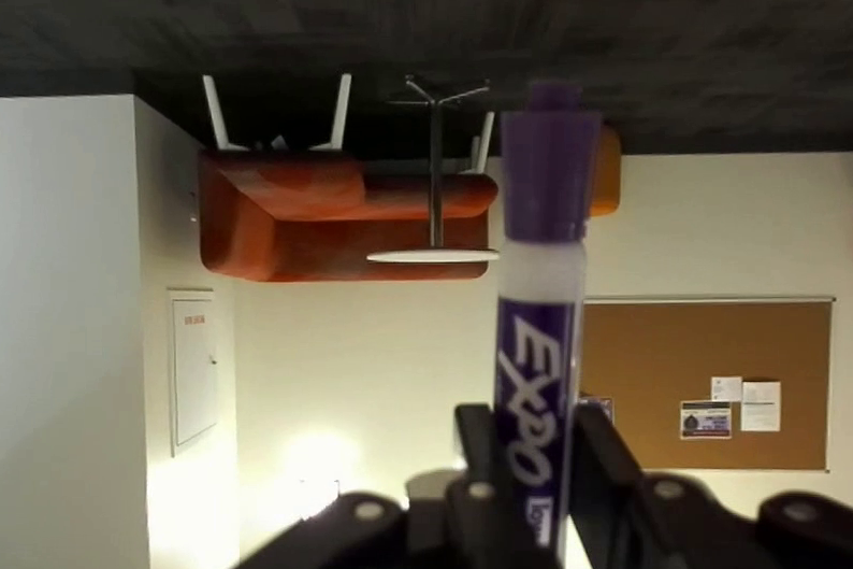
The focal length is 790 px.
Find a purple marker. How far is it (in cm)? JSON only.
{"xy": [551, 132], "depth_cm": 13.5}
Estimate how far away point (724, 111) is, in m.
3.747
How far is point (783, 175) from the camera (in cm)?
438.2
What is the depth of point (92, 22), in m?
2.641
